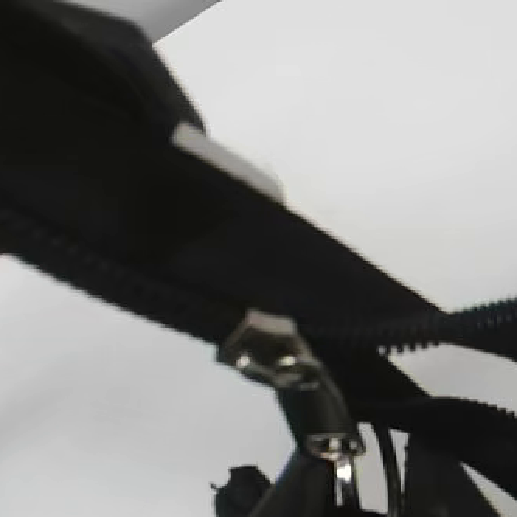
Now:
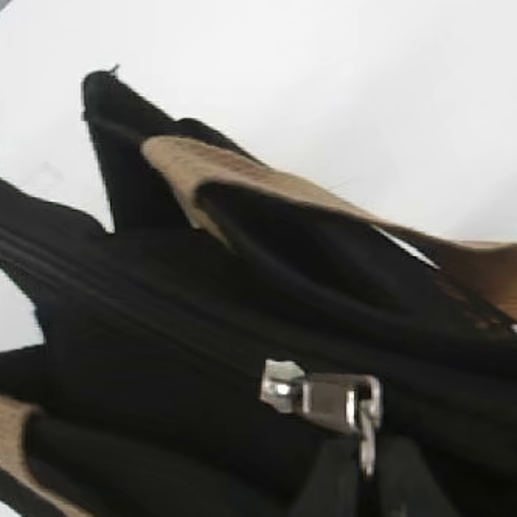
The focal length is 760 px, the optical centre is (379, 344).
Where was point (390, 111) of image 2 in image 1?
out of view
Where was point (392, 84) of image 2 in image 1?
out of view
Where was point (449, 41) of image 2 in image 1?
out of view
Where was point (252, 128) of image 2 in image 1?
out of view
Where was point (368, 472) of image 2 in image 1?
on the gripper
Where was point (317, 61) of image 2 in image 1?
out of view
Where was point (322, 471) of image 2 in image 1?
on the gripper
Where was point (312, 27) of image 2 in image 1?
out of view
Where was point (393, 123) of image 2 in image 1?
out of view
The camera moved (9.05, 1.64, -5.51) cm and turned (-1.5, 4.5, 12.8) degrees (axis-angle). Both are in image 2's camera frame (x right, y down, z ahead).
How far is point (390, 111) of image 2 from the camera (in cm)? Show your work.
Match in image 1: out of view, so can't triangulate
Depth ~ 38.6 cm
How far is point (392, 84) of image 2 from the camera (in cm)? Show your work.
Match in image 1: out of view, so can't triangulate
Depth ~ 39.4 cm
